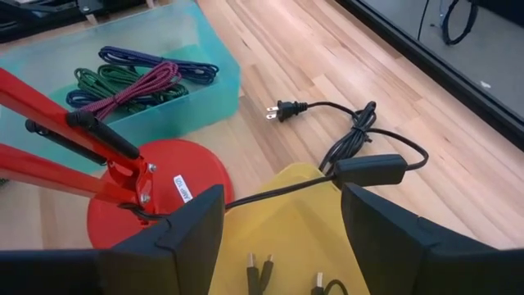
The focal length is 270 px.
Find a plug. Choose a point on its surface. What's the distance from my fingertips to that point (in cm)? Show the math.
Where the fingertips would meet: pixel (285, 194), depth ≈ 10.9 cm
Plug: pixel (286, 109), depth ≈ 33.0 cm
Forward = object depth − fingertip depth = 33.0 − 10.9 = 22.1 cm
Right of the fingertips ≈ 2.3 cm
Down from the fingertips ≈ -6.8 cm
Total distance = √(forward² + right² + down²) = √(22.1² + 2.3² + (-6.8)²) = 23.2 cm
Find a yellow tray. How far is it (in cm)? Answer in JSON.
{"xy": [288, 226], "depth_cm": 26.9}
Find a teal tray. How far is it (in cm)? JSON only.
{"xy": [169, 32], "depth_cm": 41.2}
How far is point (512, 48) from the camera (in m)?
1.667
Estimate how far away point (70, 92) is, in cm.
34.8
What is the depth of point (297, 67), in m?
0.396
